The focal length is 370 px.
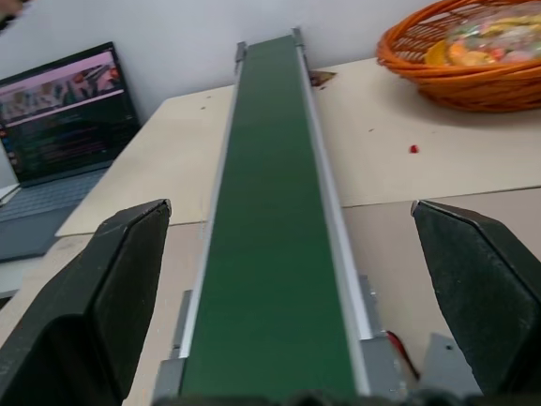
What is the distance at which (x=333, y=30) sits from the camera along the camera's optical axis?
0.616 metres

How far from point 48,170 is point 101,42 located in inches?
11.56

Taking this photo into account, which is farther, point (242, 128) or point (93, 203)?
point (93, 203)

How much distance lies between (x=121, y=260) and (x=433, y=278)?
7.5 centimetres

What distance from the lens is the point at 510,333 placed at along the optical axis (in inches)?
2.68

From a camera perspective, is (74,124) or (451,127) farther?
(74,124)

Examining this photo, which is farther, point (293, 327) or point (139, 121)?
point (139, 121)

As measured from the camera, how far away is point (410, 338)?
0.766ft

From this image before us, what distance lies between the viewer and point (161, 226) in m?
0.097

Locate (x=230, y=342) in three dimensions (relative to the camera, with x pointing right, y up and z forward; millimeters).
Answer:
(-20, -68, 181)

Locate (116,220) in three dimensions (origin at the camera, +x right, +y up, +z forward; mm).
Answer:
(-34, -4, 82)

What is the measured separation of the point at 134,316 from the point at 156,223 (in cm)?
2.5

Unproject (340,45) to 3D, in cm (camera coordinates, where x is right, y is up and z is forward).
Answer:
(11.9, 27.0, 62.9)

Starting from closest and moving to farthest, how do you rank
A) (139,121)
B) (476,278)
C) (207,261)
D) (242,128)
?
(476,278)
(207,261)
(242,128)
(139,121)

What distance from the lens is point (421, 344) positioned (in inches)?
8.99

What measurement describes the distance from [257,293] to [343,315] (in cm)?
4.8

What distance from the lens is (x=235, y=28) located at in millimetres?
639

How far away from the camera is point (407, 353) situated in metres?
0.227

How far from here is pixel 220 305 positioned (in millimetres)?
201

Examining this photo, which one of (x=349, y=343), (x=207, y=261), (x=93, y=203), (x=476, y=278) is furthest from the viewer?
(x=93, y=203)

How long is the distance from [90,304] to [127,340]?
0.049 feet

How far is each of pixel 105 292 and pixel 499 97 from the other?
1.408 ft

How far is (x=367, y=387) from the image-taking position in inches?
5.86
